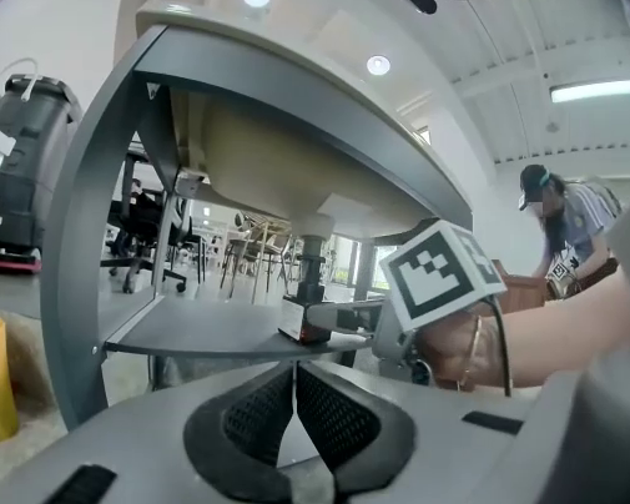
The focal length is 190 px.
[request] The spot at (x=337, y=247) farther than the shelf at (x=206, y=331) by?
1: 1379.5 centimetres 2: 868.7 centimetres 3: 547.0 centimetres
[reply] 3
[request] What is the true 3D distance from the spot at (x=287, y=197) to the spot at (x=337, y=247)?
1: 785.3 centimetres 2: 544.1 centimetres 3: 376.9 centimetres
[reply] 2
[request] camera-to-spot at (x=409, y=110) minus camera-to-bottle at (x=295, y=321)?
1: 371.7 centimetres 2: 202.3 centimetres 3: 1254.1 centimetres 4: 682.7 centimetres
[reply] 1
[request] How much distance separates the camera from the spot at (x=438, y=146)?
1: 359.2 centimetres 2: 166.9 centimetres 3: 36.0 centimetres 4: 77.5 centimetres
[reply] 1
[request] Checking: how far is the spot at (x=287, y=197) from my camera right now?
1: 18.6 centimetres 2: 31.0 centimetres
[reply] 2
[request] How much distance separates the camera from the spot at (x=323, y=408)?
1: 7.2 centimetres 2: 15.5 centimetres
[reply] 1
[request] Judging from the image, how far is the shelf at (x=206, y=331) from the bottle at (x=295, y=321)?
1: 4.0 centimetres 2: 7.3 centimetres 3: 2.2 centimetres 4: 13.3 centimetres
[reply] 4
